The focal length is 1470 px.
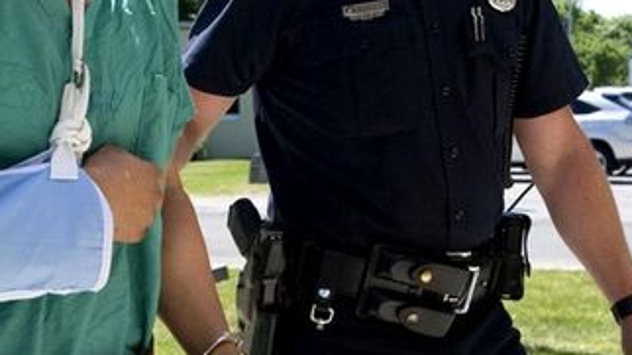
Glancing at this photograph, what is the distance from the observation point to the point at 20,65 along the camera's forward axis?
1.76 m

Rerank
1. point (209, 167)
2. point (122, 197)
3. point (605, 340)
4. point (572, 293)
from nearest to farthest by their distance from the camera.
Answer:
1. point (122, 197)
2. point (605, 340)
3. point (572, 293)
4. point (209, 167)

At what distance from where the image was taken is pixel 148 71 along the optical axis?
1983mm

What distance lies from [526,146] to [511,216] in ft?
0.76

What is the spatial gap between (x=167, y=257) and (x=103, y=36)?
390 mm

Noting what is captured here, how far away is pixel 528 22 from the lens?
3.17 meters

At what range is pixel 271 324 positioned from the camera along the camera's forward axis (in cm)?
290

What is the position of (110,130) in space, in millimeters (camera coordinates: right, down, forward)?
(-268, -61, 1901)

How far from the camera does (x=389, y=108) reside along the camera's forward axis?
290cm

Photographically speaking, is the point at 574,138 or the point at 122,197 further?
the point at 574,138

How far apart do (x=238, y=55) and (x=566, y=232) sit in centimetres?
85

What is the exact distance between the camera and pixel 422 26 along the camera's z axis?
9.77ft

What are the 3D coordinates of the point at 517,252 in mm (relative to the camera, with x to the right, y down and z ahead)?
(415, 153, 3079)

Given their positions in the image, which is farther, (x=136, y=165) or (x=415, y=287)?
(x=415, y=287)

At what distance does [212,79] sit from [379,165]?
372 millimetres

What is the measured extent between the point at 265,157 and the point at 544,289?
25.5 feet

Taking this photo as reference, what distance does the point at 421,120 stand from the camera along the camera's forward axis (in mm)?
2924

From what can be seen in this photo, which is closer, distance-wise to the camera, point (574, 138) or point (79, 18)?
point (79, 18)

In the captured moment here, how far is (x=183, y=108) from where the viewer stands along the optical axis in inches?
82.1

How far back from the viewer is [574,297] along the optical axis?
400 inches

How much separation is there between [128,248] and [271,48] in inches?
42.1

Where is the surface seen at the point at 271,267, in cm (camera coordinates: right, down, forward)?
(-9, 18, 289)

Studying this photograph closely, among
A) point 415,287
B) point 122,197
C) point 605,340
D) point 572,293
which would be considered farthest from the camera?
point 572,293
